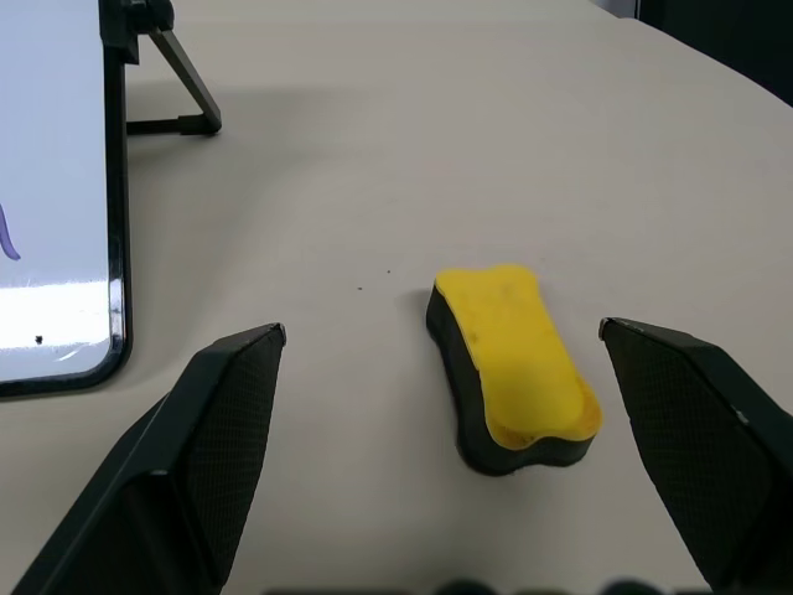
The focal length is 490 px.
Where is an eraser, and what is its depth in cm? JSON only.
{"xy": [516, 360], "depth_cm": 14.5}
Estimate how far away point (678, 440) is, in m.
0.076
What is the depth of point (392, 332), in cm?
18.1
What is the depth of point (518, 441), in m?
0.129
